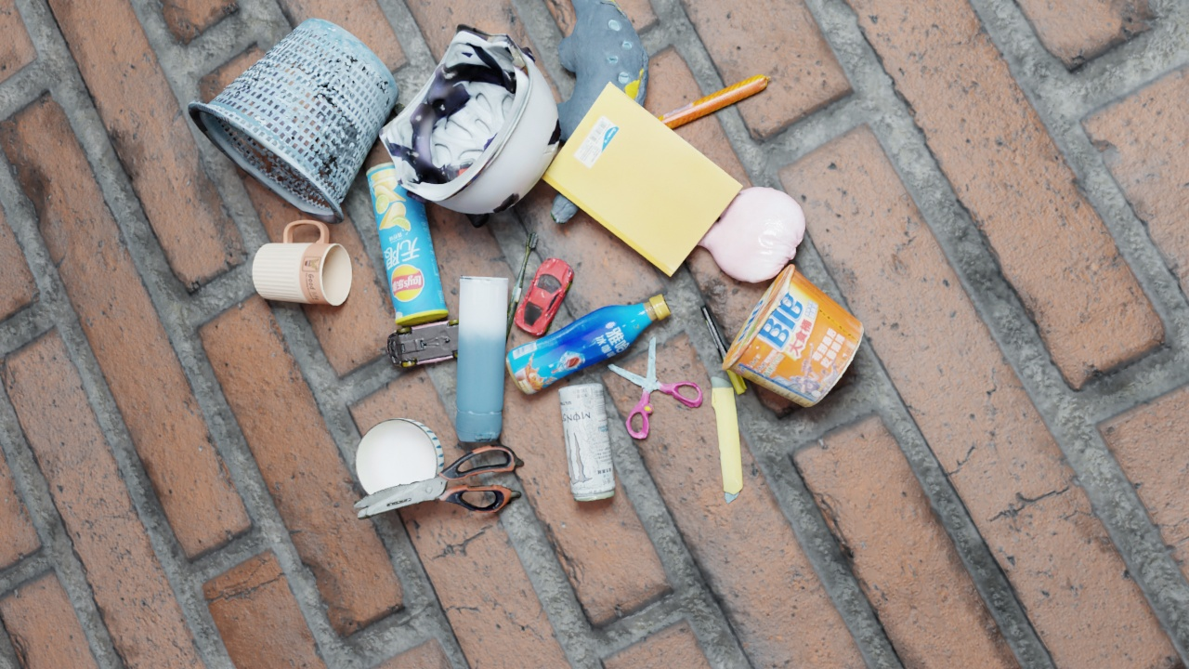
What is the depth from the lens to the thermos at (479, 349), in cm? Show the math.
Opposite edges: (484, 277), (479, 442)
Actual size across the line of sight: about 21.6 cm
Size in the image = sqrt((484 - 479)^2 + (442 - 277)^2) = 165 px
Focal length: about 850 px
Depth = focal length * actual size / size in the image = 850 * 21.6 / 165 = 111.3 cm
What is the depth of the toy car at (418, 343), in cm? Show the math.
Opposite edges: (387, 351), (457, 338)
Actual size across the line of sight: about 9.8 cm
Size in the image = sqrt((457 - 387)^2 + (351 - 338)^2) = 71 px
Depth = focal length * actual size / size in the image = 850 * 9.8 / 71 = 117.3 cm
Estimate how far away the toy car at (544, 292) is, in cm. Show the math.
Opposite edges: (562, 260), (526, 332)
Actual size across the line of sight: about 10.7 cm
Size in the image = sqrt((562 - 526)^2 + (332 - 260)^2) = 80 px
Depth = focal length * actual size / size in the image = 850 * 10.7 / 80 = 113.7 cm
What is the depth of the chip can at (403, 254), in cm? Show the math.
Opposite edges: (390, 162), (423, 324)
Actual size across the line of sight: about 22.2 cm
Size in the image = sqrt((423 - 390)^2 + (324 - 162)^2) = 165 px
Depth = focal length * actual size / size in the image = 850 * 22.2 / 165 = 114.4 cm
